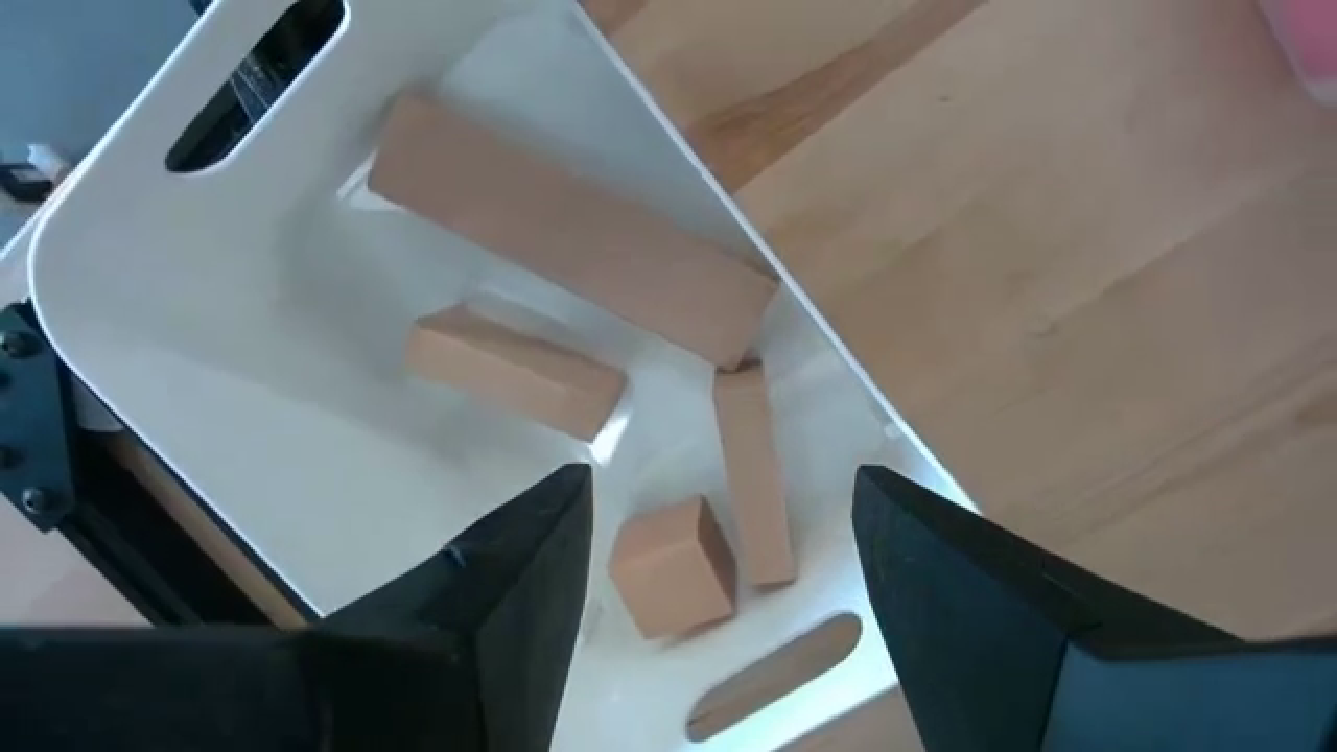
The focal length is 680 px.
The block at [558, 226] is roughly 31 millimeters across.
The plain cube at [671, 567] is approximately 35 millimeters in width.
The actual length of the block at [558, 226] is close to 125 millimeters.
